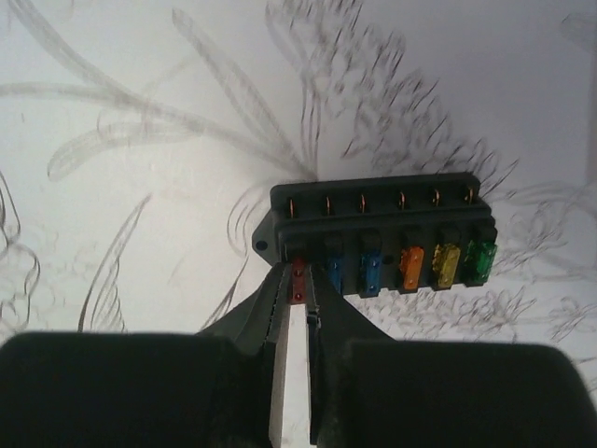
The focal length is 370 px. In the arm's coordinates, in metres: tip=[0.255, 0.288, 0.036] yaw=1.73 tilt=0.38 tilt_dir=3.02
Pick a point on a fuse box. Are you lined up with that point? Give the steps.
Fuse box: at (405, 233)
Where the gripper would land: (287, 270)
Error right in the image ≈ 0.048 m
Error up in the image ≈ 0.014 m
Image right, in the arm's axes = (cos(yaw), sin(yaw)) = (cos(1.73), sin(1.73)) = (-0.159, 0.987)
Image up, in the arm's axes = (-sin(yaw), cos(yaw)) = (-0.987, -0.159)
Move = error right × image right + error up × image up = 0.048 × (-0.159, 0.987) + 0.014 × (-0.987, -0.159) = (-0.021, 0.045) m
New position = tip + move = (0.255, 0.288) + (-0.021, 0.045) = (0.234, 0.333) m
Length of the move = √((-0.021)² + 0.045²) = 0.050 m
Lined up (within 0.02 m)? 0.050 ≥ 0.02, so no
